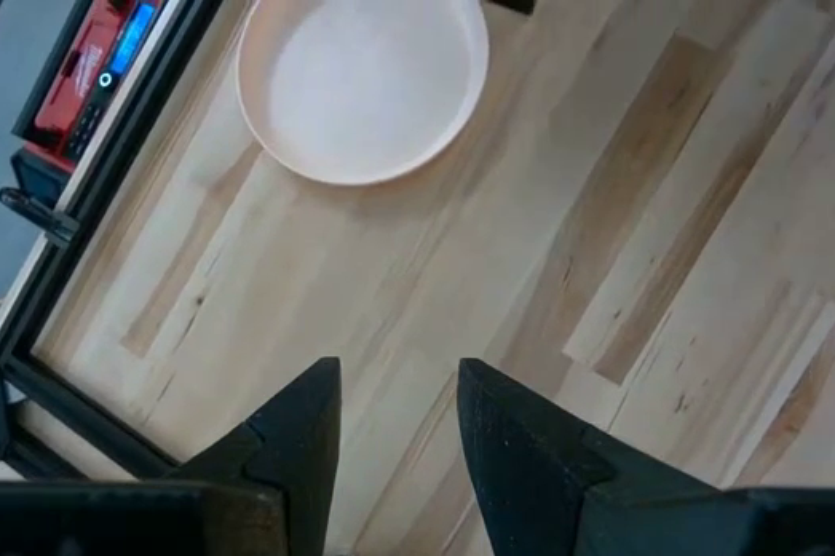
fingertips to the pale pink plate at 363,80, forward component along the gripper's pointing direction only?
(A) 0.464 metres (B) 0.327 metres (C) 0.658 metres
(B)
